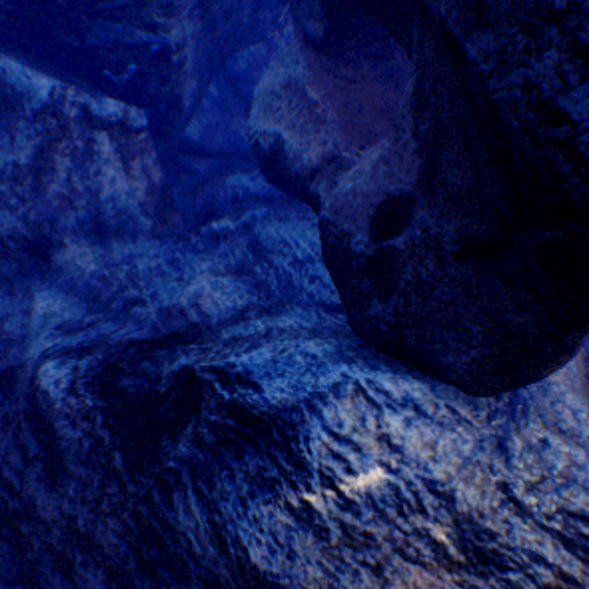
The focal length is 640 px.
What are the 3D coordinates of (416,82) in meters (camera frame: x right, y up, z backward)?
(0.44, 0.73, -2.44)

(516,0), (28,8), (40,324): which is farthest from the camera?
(28,8)

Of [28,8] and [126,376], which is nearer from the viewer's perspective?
[126,376]

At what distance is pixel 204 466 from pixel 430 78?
1.56 metres

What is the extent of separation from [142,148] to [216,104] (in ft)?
4.90

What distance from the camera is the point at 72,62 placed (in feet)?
13.6

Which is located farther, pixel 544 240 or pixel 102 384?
pixel 102 384

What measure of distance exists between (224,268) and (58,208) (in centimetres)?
107

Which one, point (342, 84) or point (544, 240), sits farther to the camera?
point (342, 84)

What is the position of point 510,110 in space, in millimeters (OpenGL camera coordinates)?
(544, 446, -1699)

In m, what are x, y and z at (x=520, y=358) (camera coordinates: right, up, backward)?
(0.73, -0.22, -2.07)

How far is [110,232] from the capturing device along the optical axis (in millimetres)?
3788

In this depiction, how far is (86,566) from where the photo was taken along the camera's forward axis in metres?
2.50

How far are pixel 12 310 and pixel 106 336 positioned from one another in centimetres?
100

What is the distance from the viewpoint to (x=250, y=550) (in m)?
2.01

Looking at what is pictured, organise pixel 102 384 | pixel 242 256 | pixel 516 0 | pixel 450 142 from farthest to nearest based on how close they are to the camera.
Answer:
1. pixel 242 256
2. pixel 102 384
3. pixel 450 142
4. pixel 516 0

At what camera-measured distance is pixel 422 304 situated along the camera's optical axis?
2.21m

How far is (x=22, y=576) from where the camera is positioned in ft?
8.85

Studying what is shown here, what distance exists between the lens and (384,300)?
7.56 ft

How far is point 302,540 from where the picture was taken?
1979 millimetres

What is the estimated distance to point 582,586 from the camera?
2.07m

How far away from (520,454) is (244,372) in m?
1.04

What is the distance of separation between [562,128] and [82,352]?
2138mm
